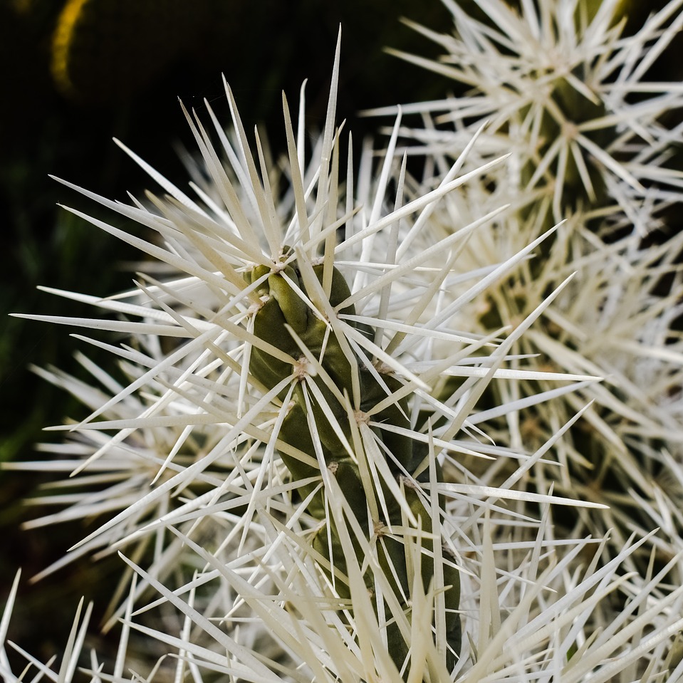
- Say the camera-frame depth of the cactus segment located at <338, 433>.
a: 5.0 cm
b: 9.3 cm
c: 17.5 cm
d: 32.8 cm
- c: 17.5 cm
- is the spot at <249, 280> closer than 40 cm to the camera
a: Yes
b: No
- a: Yes
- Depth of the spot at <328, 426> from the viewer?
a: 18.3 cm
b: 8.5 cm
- a: 18.3 cm
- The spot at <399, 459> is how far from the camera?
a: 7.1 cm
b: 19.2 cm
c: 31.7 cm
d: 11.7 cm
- b: 19.2 cm
